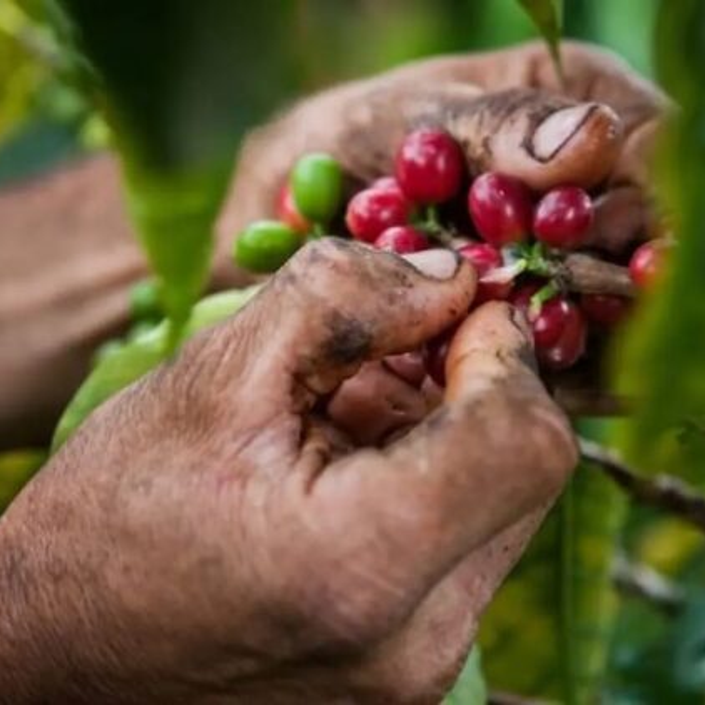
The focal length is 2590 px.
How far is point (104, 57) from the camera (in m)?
0.306
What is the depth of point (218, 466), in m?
0.405
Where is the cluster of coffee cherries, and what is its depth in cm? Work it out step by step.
Location: (471, 229)
Edges: (284, 189), (649, 283)
Size in the image = sqrt((649 - 284)^2 + (283 - 189)^2) = 377 px
Actual size: about 6.6 cm
Distance = focal length * actual size / size in the image = 2590 * 6.6 / 377 = 45.3 cm
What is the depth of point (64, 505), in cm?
42.6
